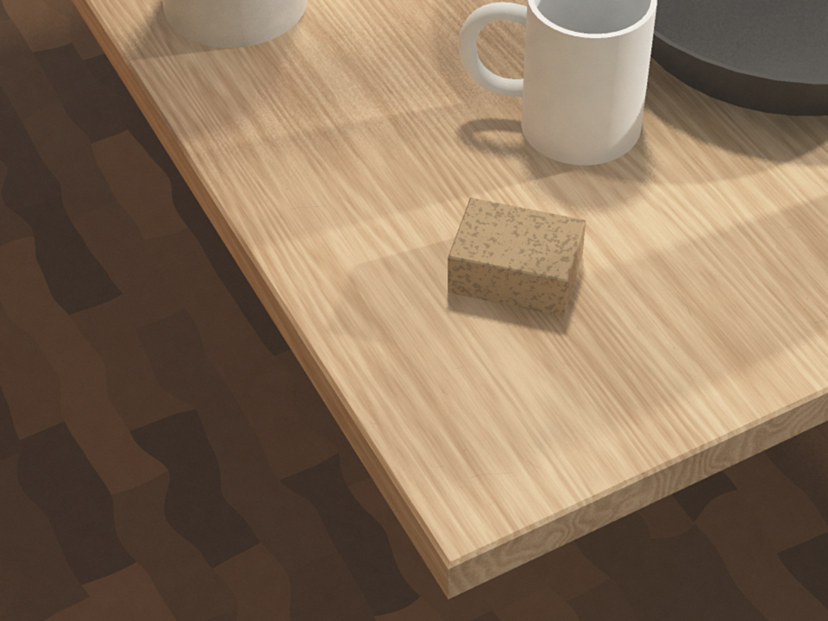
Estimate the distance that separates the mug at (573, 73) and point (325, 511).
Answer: 34.6 inches
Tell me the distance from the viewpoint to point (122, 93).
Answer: 81.9 inches
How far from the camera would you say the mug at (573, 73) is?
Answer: 34.1 inches
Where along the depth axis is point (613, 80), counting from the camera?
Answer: 34.3 inches
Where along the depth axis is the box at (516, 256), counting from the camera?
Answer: 32.7 inches
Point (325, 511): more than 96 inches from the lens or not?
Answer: no
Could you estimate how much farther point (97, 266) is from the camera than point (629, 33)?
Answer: 40.8 inches
